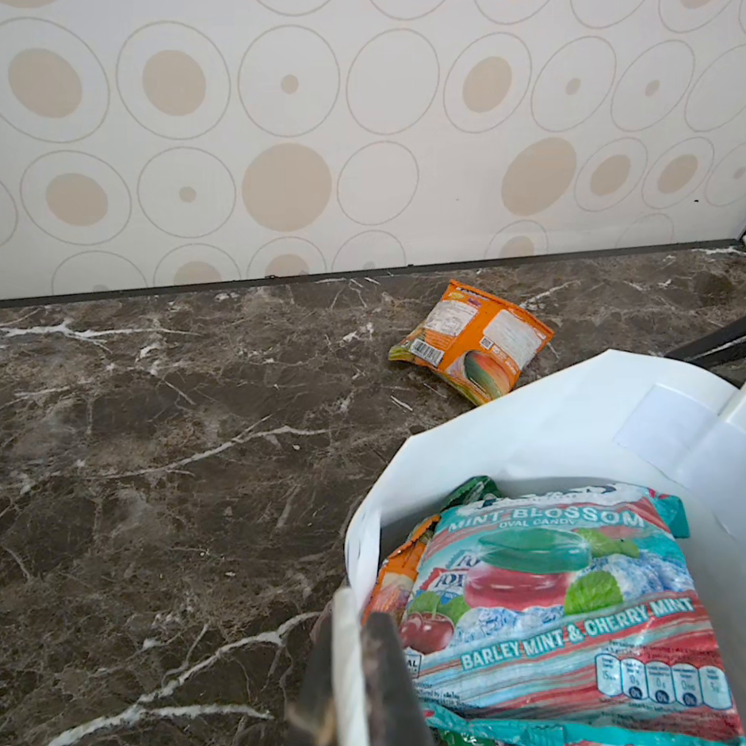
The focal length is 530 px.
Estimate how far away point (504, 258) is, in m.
0.777
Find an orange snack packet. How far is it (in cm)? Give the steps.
Position in the image: (480, 338)
Opposite edges: (427, 318), (522, 369)
Size in the image = sqrt((522 - 427)**2 + (369 - 318)**2) = 108 px
True size ~ 11.6 cm
Distance from the camera = focal length * true size / size in the image = 530 * 11.6 / 108 = 56.9 cm
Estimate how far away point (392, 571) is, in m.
0.275
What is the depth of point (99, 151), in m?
0.535
